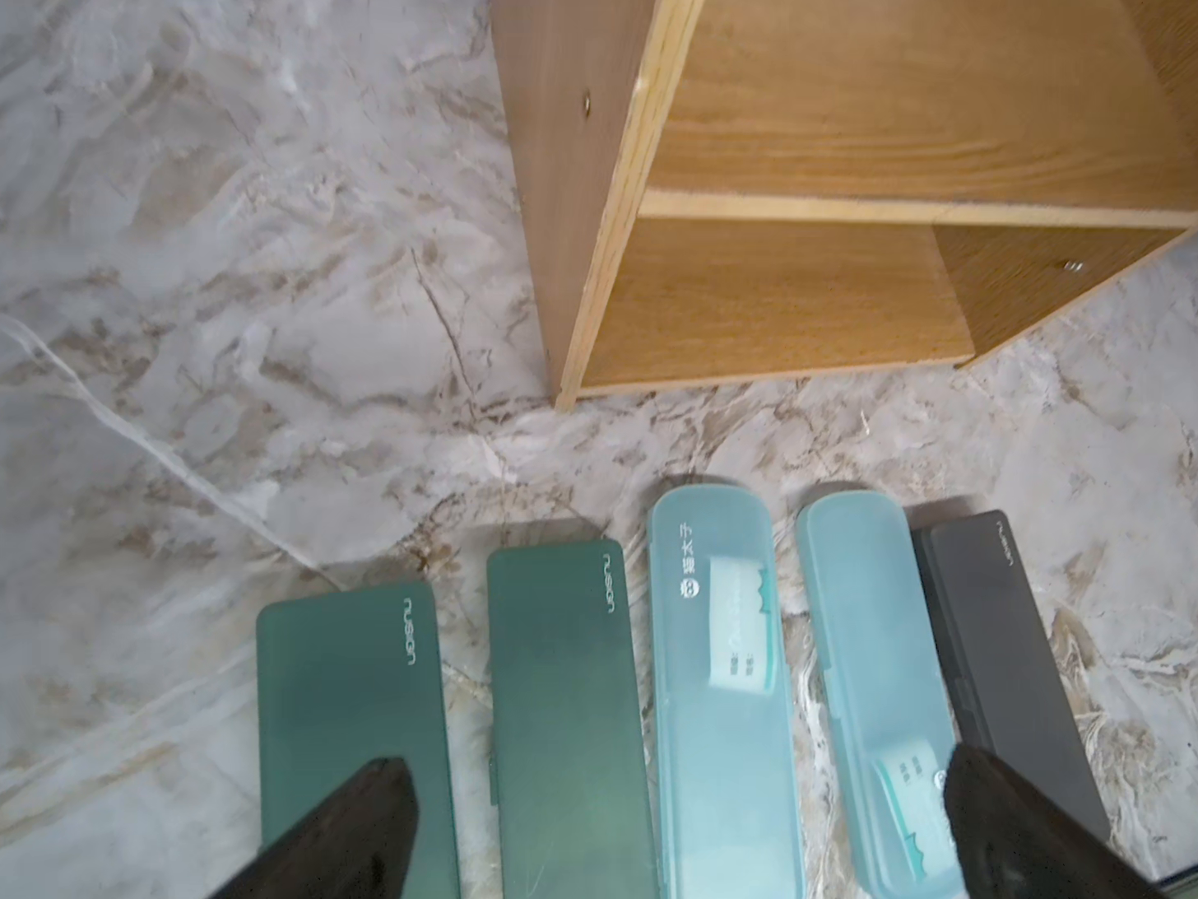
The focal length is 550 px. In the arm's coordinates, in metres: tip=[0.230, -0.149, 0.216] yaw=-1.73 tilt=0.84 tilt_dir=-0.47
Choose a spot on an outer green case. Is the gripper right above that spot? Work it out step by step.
Outer green case: at (567, 706)
Going straight down, the gripper lands at: (555, 707)
Offset right in the image: about 0.005 m
Offset up in the image: about 0.000 m
Image right, in the arm's axes = (cos(yaw), sin(yaw)) = (cos(-1.73), sin(-1.73)) = (-0.159, -0.987)
Image up, in the arm's axes = (-sin(yaw), cos(yaw)) = (0.987, -0.159)
Move = offset right * image right + offset up * image up = 0.005 * (-0.159, -0.987) + 0.000 * (0.987, -0.159) = (-0.001, -0.005) m
New position = tip + move = (0.230, -0.149) + (-0.001, -0.005) = (0.229, -0.154) m
Length of the move = sqrt((-0.001)^2 + (-0.005)^2) = 0.005 m
Lined up (within 0.02 m)? 0.005 < 0.02, so yes
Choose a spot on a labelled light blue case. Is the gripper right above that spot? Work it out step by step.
Labelled light blue case: at (890, 717)
Going straight down, the gripper lands at: (555, 707)
Offset right in the image: about 0.191 m
Offset up in the image: about -0.009 m
Image right, in the arm's axes = (cos(yaw), sin(yaw)) = (cos(-1.73), sin(-1.73)) = (-0.159, -0.987)
Image up, in the arm's axes = (-sin(yaw), cos(yaw)) = (0.987, -0.159)
Move = offset right * image right + offset up * image up = 0.191 * (-0.159, -0.987) + (-0.009) * (0.987, -0.159) = (-0.039, -0.187) m
New position = tip + move = (0.230, -0.149) + (-0.039, -0.187) = (0.191, -0.336) m
Length of the move = sqrt((-0.039)^2 + (-0.187)^2) = 0.191 m
Lined up (within 0.02 m)? 0.191 >= 0.02, so no
